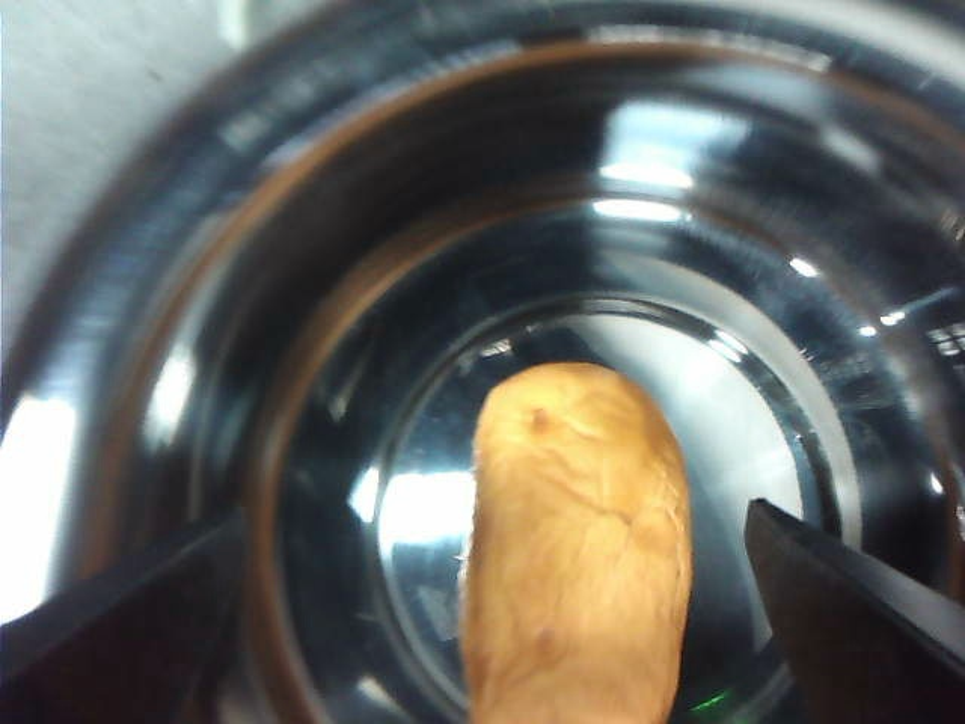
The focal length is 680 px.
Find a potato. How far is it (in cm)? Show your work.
Position in the image: (576, 551)
Edges: (468, 543), (691, 543)
Size in the image = 691 - 468 = 223 px
Real size ≈ 4.7 cm
Depth = focal length · real size / size in the image = 680 · 4.7 / 223 = 14.3 cm
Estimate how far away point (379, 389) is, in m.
0.196
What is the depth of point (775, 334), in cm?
19.1
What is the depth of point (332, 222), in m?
0.158
